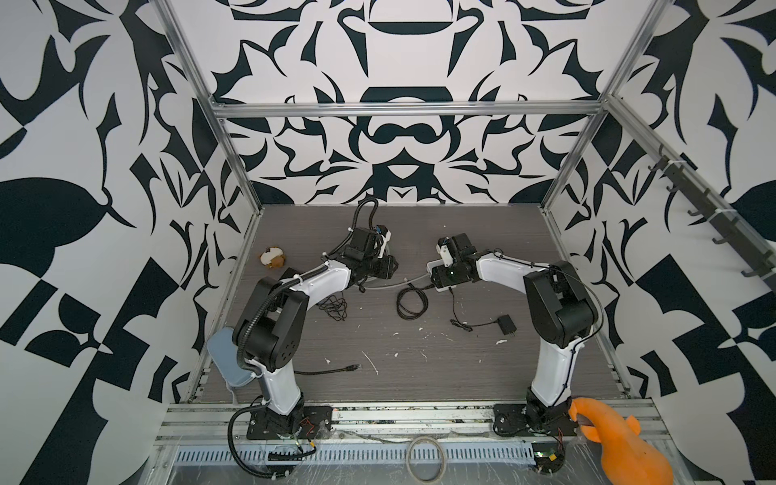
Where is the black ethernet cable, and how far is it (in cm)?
(353, 367), 83.4 cm
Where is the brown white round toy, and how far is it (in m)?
(273, 257), 1.042 m
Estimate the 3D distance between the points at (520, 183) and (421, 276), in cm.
57.4
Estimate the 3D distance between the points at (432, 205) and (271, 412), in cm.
92.9
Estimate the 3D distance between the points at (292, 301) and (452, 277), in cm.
52.5
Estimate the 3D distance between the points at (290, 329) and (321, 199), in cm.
85.2
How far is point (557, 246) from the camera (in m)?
1.161
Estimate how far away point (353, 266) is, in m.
0.690
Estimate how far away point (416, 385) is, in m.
0.816
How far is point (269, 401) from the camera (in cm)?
59.1
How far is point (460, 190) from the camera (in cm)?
123.6
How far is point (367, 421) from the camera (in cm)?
76.7
